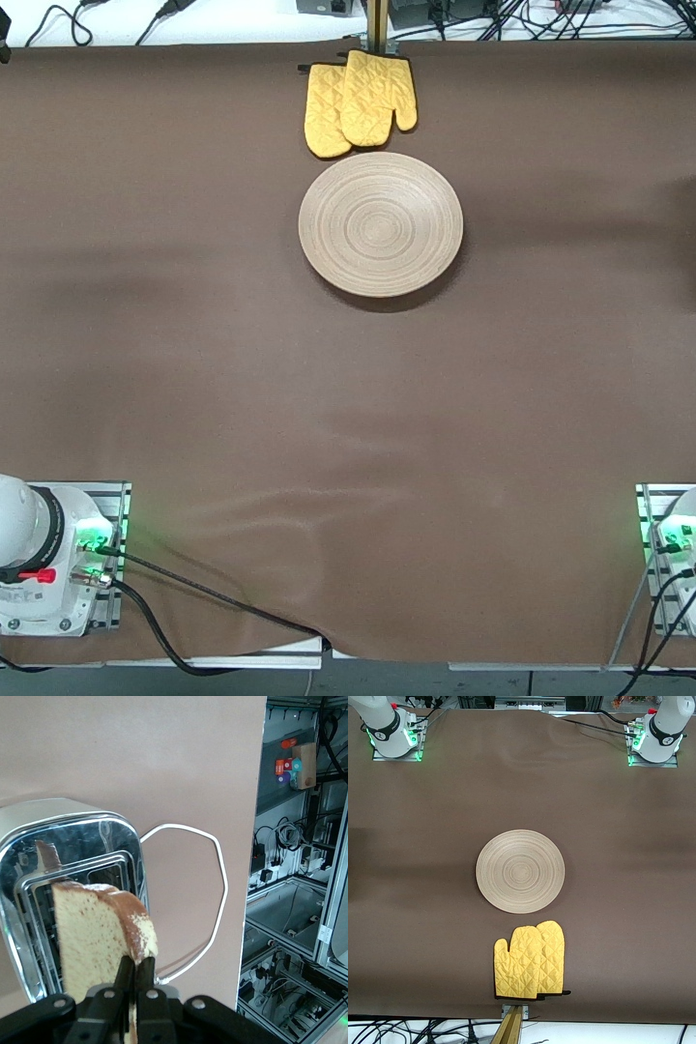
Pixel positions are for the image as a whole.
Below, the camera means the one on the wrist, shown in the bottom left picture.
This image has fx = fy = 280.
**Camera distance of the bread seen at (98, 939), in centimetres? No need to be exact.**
18 centimeters

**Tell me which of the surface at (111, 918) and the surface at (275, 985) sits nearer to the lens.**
the surface at (111, 918)

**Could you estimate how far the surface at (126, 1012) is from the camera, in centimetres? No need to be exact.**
13 centimeters

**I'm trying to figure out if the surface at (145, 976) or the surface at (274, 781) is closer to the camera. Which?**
the surface at (145, 976)

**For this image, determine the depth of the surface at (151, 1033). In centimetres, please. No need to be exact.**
9 centimeters

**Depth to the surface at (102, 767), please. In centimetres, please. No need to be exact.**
43 centimeters

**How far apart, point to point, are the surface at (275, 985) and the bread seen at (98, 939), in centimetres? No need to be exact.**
274 centimeters

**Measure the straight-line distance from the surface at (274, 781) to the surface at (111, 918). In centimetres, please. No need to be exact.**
176 centimeters

